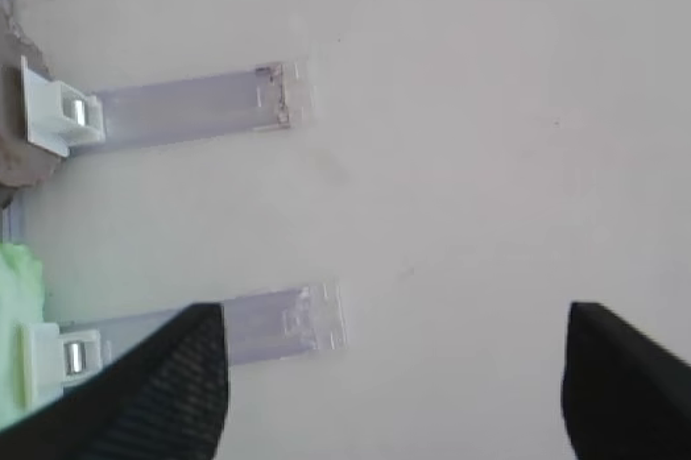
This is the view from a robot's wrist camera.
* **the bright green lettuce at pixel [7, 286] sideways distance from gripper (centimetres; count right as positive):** -17
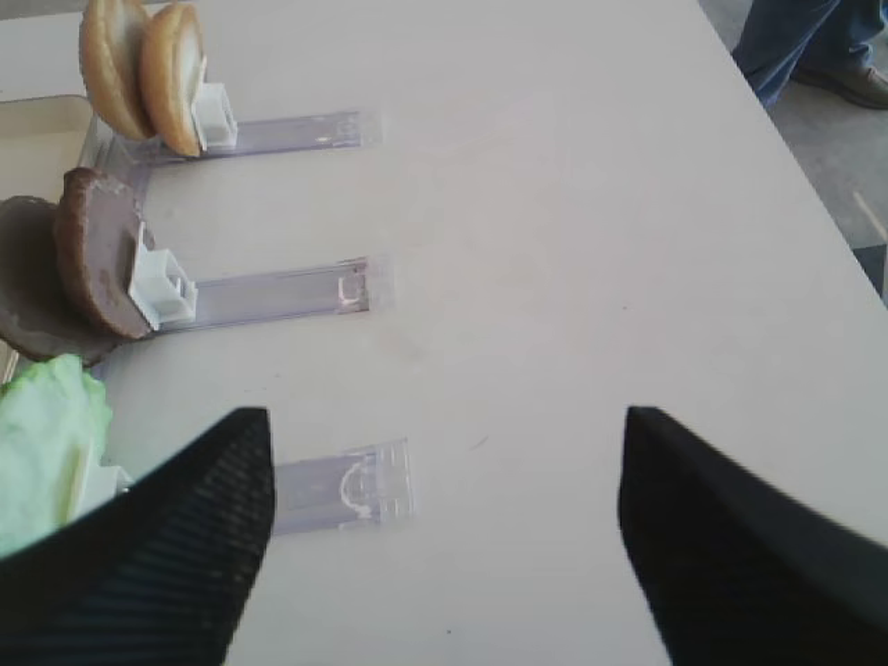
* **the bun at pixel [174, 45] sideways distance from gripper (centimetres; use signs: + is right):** -16
